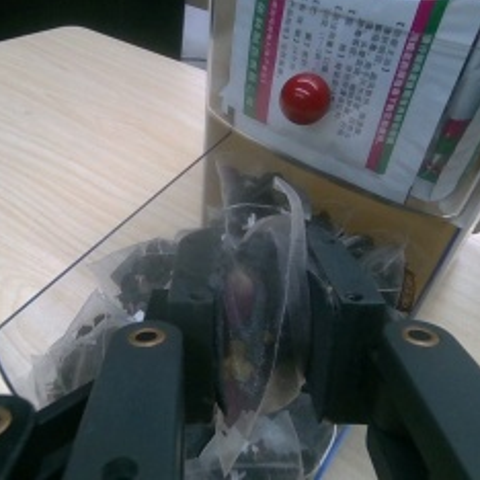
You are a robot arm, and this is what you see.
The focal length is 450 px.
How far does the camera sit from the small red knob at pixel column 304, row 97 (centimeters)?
14.9 cm.

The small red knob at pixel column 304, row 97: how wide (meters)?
It measures about 0.017 m.

